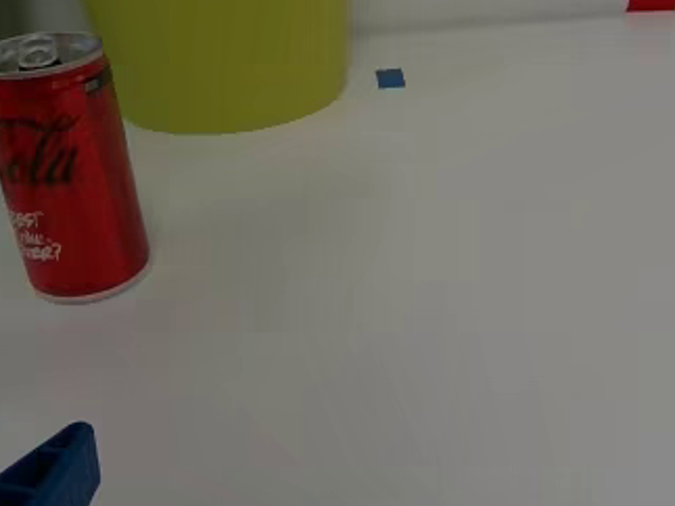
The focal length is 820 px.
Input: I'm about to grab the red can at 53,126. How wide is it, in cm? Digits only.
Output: 4.9
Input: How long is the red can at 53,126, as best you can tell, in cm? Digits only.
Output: 11.2
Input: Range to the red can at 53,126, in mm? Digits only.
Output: 311
